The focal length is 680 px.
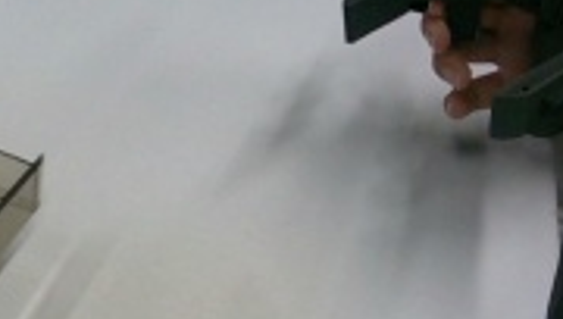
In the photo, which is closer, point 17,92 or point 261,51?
point 17,92

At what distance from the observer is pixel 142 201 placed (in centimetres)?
34.6

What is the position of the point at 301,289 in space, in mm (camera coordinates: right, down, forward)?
(8, 61, 326)

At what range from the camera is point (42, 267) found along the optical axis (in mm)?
299

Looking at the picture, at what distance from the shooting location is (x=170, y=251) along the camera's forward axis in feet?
1.066

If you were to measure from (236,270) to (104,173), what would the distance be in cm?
9.1

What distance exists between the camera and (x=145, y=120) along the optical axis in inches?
15.69

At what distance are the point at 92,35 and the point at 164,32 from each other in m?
0.052

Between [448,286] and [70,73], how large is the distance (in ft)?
0.834

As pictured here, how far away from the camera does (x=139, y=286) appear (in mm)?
304

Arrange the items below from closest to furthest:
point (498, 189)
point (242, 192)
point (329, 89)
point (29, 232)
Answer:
point (29, 232)
point (242, 192)
point (498, 189)
point (329, 89)

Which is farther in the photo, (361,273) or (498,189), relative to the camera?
(498,189)

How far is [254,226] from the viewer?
1.149 feet

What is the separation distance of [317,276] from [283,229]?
0.107ft

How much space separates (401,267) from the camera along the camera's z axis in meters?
0.352

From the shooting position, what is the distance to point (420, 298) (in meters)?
0.339

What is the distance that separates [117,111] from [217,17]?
143 mm

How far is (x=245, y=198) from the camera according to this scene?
36.5 centimetres

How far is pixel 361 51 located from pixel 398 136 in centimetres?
9.9

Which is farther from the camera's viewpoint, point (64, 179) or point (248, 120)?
point (248, 120)

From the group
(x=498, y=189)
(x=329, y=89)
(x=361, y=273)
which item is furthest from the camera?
(x=329, y=89)

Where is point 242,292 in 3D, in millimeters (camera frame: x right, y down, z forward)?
(-19, 62, 316)

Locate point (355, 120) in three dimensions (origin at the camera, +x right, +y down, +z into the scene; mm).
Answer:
(44, -24, 442)
